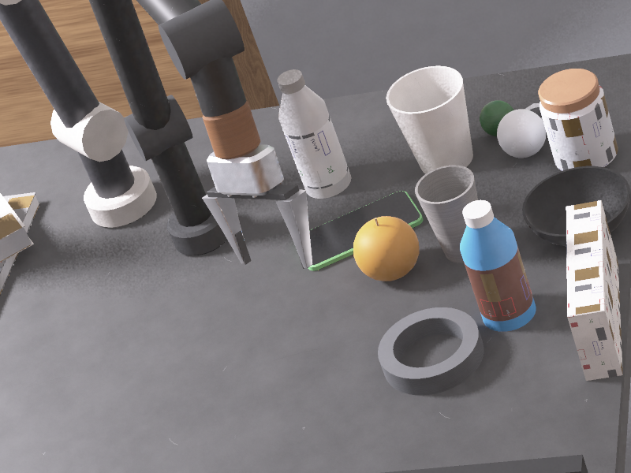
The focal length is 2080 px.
- Between the ball located at (494, 116) and the box located at (593, 291), how far is it?
(1) 115 centimeters
(2) 43 centimeters
(3) 70 centimeters
- 2
- The ball located at (494, 116) farther than the box located at (593, 291) by?
(1) 38 centimeters
(2) 20 centimeters
- 1
- Estimate the camera's range to the jar located at (576, 120).
(1) 231 centimeters
(2) 438 centimeters
- 1
- How much more distant from the viewpoint is the point at (568, 53) than the bottle located at (311, 138)?
(1) 332 centimeters
(2) 152 centimeters
(3) 728 centimeters
(4) 69 centimeters
- 2
- Estimate the distance from the camera to the point at (4, 282).
(1) 154 centimeters
(2) 254 centimeters
(3) 93 centimeters
(4) 57 centimeters
- 2
- Taking 200 centimeters as the threshold, is the point at (110, 214) beyond it from the camera?
(1) No
(2) Yes
- 2
- What's the distance from my viewpoint to the point at (57, 84)?
(1) 162 centimeters
(2) 244 centimeters
- 2
